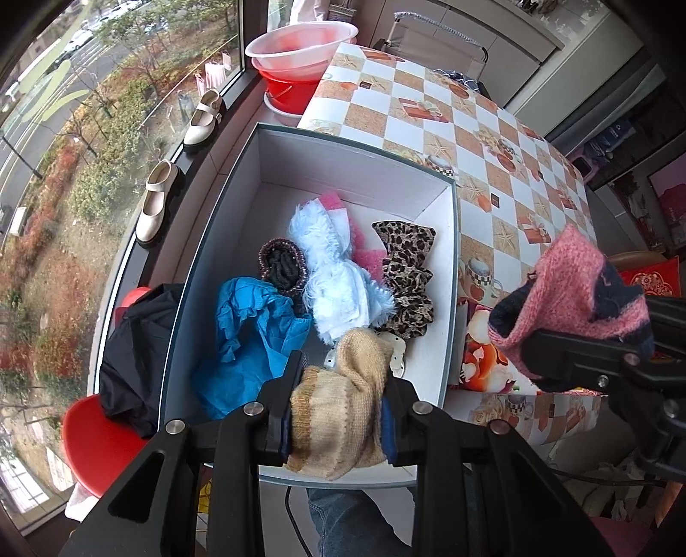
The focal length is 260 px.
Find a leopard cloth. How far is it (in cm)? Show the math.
Pixel: (408, 242)
Endpoints: (403, 221), (408, 338)
Span in pixels = √((408 − 403)² + (338 − 221)²) = 117 px
Actual span ≈ 11.0 cm
Depth = focal length × actual span ÷ span in pixels = 260 × 11.0 ÷ 117 = 24.4 cm
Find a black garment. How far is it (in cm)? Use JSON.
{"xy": [134, 356], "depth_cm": 34.5}
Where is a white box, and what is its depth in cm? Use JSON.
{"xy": [284, 167], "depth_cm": 26.2}
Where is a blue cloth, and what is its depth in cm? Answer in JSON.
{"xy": [258, 325], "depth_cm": 18.9}
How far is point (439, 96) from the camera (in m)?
0.405
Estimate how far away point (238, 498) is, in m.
0.043
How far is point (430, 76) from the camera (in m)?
0.409
